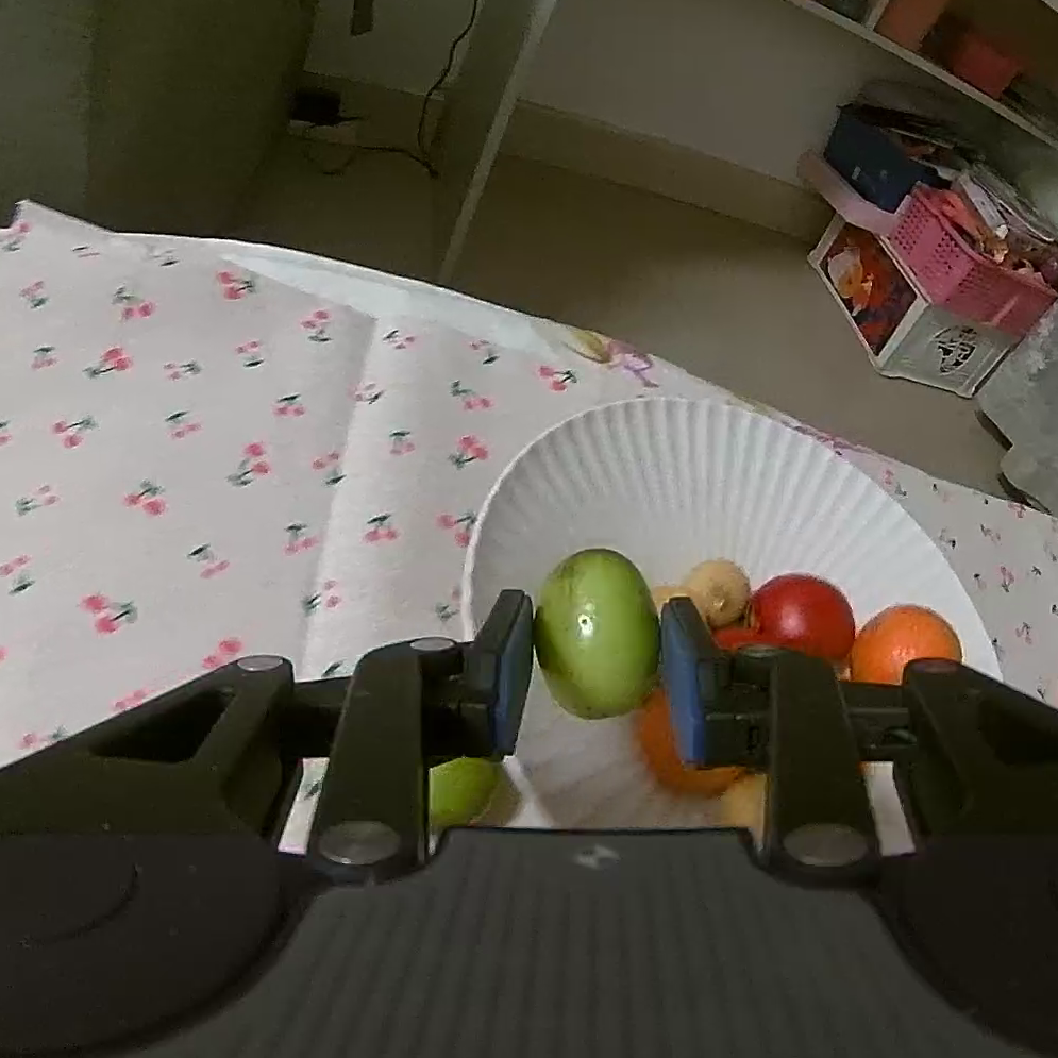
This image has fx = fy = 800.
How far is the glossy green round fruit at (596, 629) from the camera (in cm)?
16.1
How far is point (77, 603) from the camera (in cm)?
20.2
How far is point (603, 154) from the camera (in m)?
1.262
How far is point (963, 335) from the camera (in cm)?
117.1
